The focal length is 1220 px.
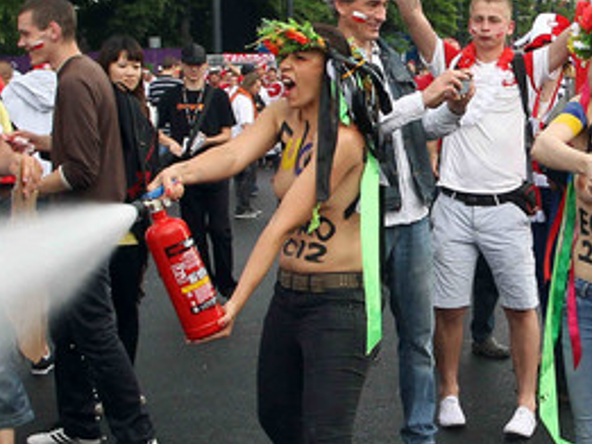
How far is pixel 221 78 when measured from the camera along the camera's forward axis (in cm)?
2426

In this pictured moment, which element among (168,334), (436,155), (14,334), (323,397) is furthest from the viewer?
(168,334)

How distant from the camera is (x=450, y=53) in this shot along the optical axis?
19.7 ft

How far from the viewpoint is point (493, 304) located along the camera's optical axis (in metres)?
7.92

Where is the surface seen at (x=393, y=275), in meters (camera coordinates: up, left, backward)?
(-0.25, -0.45, -5.62)

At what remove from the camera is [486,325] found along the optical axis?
26.0ft

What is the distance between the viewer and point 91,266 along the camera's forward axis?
18.5 feet

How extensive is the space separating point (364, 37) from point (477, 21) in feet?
2.77

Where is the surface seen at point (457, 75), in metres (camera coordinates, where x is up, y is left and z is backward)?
(0.53, -0.59, -4.43)

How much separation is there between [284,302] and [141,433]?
1.83 metres

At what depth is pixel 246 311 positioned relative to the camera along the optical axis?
986 centimetres

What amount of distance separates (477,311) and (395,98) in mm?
2884

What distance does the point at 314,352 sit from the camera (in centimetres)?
414

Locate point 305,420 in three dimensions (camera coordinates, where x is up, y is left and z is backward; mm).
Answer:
(-669, -32, -4140)

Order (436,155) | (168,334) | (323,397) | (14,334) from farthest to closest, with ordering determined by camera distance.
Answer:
(168,334), (436,155), (14,334), (323,397)

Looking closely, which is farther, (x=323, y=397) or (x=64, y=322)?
(x=64, y=322)

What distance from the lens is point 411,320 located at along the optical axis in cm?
561

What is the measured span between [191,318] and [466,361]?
3919mm

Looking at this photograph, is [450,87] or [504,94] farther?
[504,94]

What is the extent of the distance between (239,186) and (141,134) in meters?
10.7

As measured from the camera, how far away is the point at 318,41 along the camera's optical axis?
4.22 meters

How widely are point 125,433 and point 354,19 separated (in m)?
2.19

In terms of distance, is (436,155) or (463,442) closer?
(463,442)
